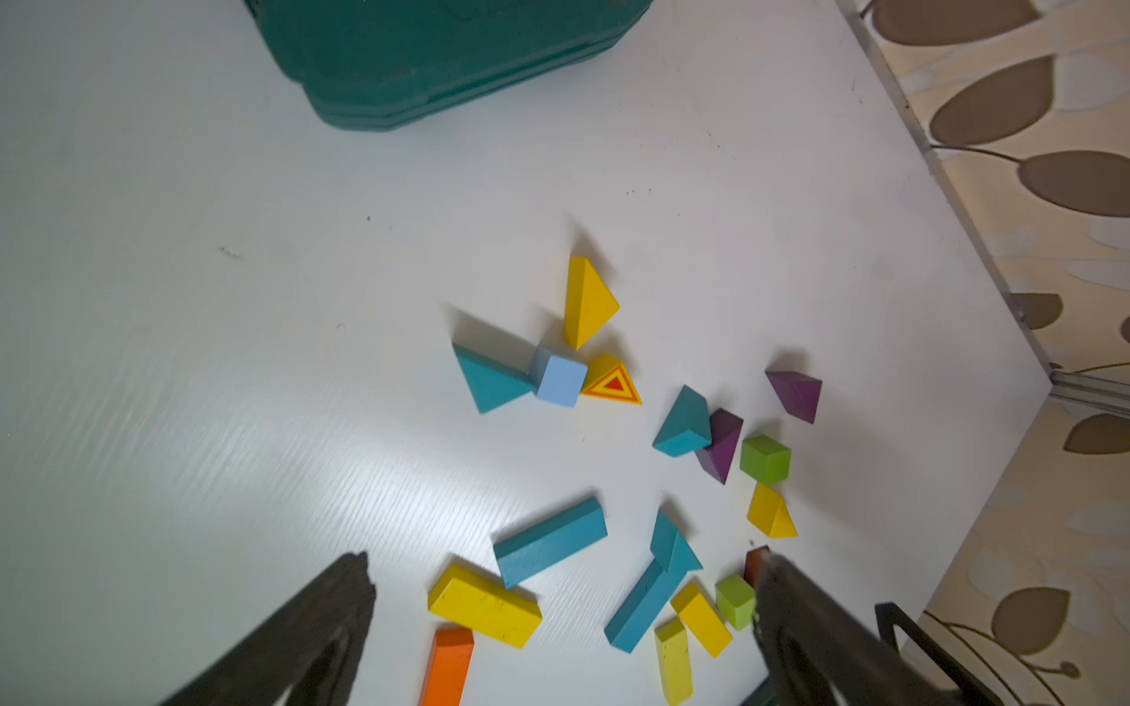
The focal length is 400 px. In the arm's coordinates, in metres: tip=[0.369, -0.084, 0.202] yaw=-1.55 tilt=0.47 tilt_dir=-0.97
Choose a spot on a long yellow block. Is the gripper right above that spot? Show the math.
Long yellow block: at (468, 599)
Going straight down, the gripper lands at: (452, 373)
Gap right in the image: about 0.001 m
Gap up in the image: about -0.159 m
Image right, in the arm's axes = (cos(yaw), sin(yaw)) = (cos(-1.55), sin(-1.55)) = (0.021, -1.000)
Image up, in the arm's axes = (-sin(yaw), cos(yaw)) = (1.000, 0.021)
Move = gap right * image right + gap up * image up = 0.001 * (0.021, -1.000) + (-0.159) * (1.000, 0.021) = (-0.159, -0.004) m
Target = tip + move = (0.369, -0.084) + (-0.159, -0.004) = (0.210, -0.088) m
Length of the move = sqrt((-0.159)^2 + (-0.004)^2) = 0.159 m
Lined up (within 0.02 m)? 0.159 >= 0.02, so no
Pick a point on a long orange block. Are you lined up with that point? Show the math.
Long orange block: at (453, 643)
Going straight down, the gripper lands at: (452, 373)
Gap right in the image: about -0.013 m
Gap up in the image: about -0.195 m
Image right, in the arm's axes = (cos(yaw), sin(yaw)) = (cos(-1.55), sin(-1.55)) = (0.021, -1.000)
Image up, in the arm's axes = (-sin(yaw), cos(yaw)) = (1.000, 0.021)
Move = gap right * image right + gap up * image up = -0.013 * (0.021, -1.000) + (-0.195) * (1.000, 0.021) = (-0.195, 0.009) m
Target = tip + move = (0.369, -0.084) + (-0.195, 0.009) = (0.174, -0.075) m
Length of the move = sqrt((-0.195)^2 + 0.009^2) = 0.195 m
Lined up (within 0.02 m)? 0.195 >= 0.02, so no
